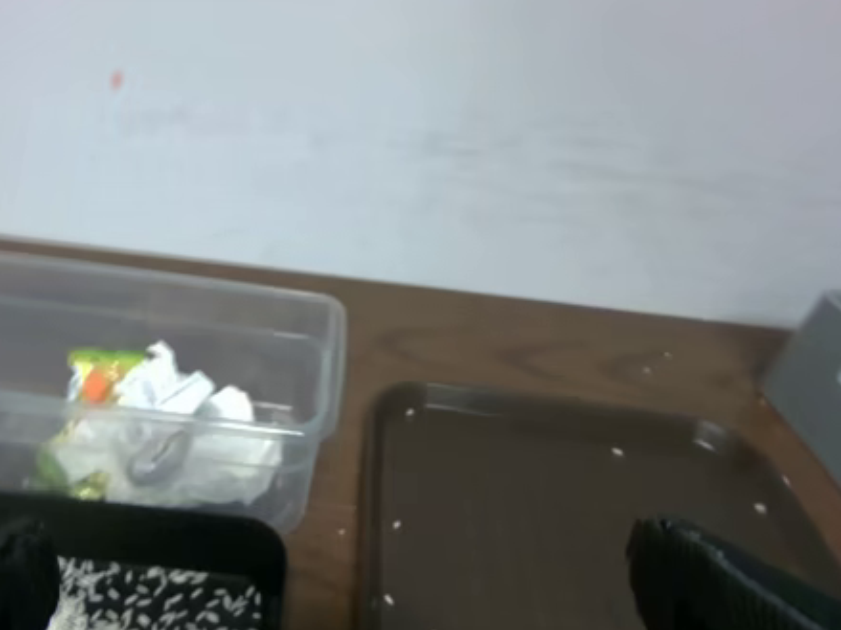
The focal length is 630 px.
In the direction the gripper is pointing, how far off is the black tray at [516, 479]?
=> 0.269 meters
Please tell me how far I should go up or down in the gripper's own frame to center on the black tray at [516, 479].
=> down 0.210 meters
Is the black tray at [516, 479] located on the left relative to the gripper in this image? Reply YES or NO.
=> NO
